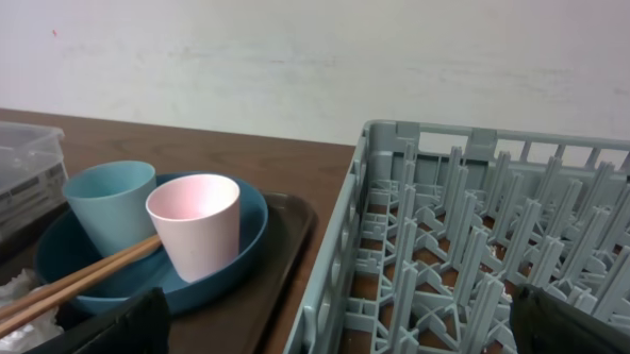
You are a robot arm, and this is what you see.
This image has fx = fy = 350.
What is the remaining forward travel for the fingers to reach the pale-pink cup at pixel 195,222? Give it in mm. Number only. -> 159
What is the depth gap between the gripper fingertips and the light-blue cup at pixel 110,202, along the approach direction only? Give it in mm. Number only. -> 185
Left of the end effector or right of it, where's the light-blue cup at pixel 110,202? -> left
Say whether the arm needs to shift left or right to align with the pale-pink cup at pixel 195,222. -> left
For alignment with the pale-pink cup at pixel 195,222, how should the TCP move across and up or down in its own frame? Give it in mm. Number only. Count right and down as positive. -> -106, 62
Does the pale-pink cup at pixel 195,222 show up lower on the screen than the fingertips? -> no
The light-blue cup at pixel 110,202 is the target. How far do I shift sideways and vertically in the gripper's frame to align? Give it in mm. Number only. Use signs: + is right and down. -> -188, 58
